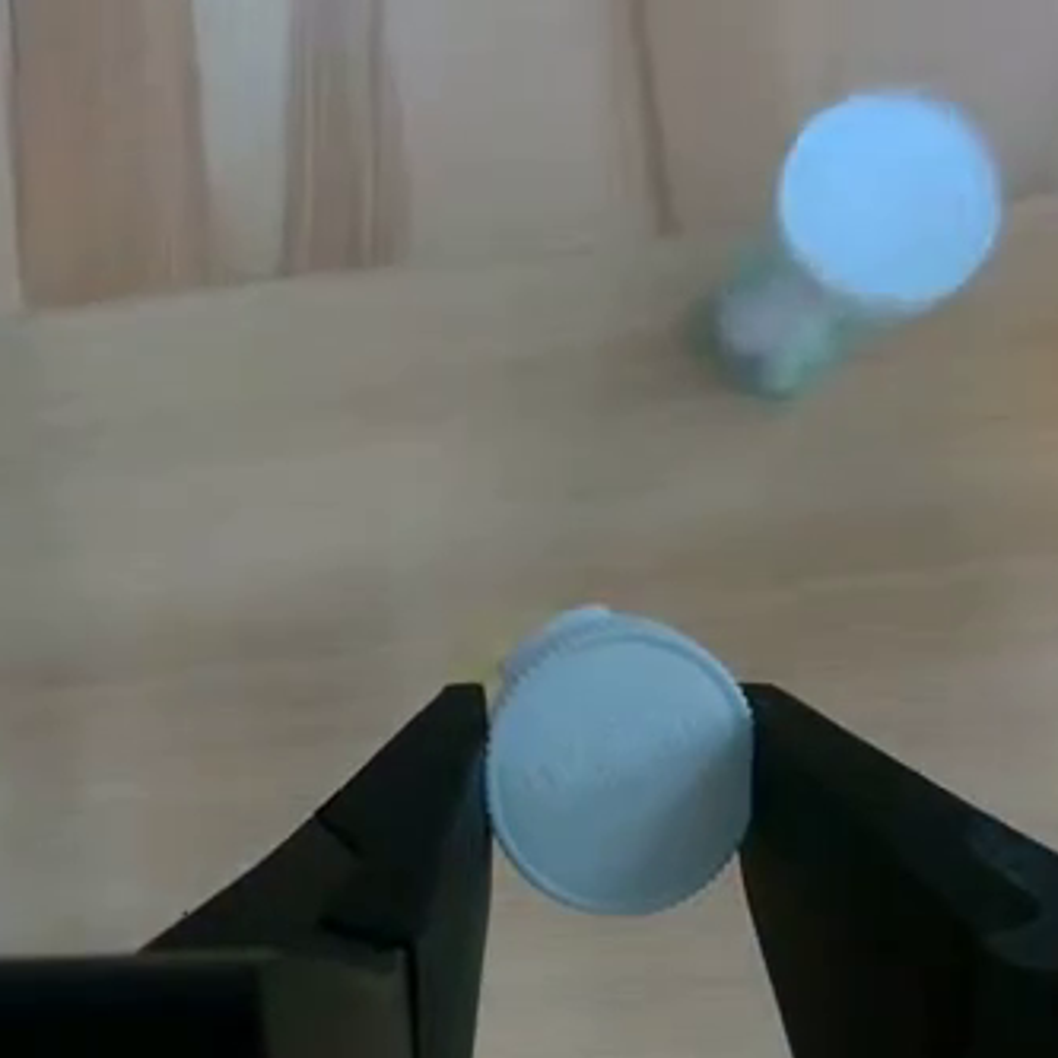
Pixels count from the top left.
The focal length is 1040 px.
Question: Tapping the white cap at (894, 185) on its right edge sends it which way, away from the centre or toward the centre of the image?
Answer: toward the centre

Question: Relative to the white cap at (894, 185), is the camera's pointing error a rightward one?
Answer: no

